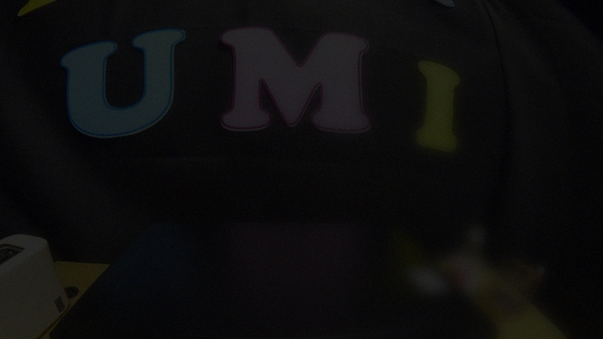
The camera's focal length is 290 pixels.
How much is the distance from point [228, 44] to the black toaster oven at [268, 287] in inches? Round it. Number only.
25
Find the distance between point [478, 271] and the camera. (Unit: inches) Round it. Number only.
15
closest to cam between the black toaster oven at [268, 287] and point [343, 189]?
black toaster oven at [268, 287]
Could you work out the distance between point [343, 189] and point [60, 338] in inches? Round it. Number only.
26
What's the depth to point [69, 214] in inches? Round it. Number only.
21
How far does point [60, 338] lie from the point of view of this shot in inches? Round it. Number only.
4
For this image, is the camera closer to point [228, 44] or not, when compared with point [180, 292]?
no
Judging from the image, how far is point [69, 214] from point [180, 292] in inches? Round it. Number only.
24
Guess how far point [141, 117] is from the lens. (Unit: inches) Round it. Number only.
23
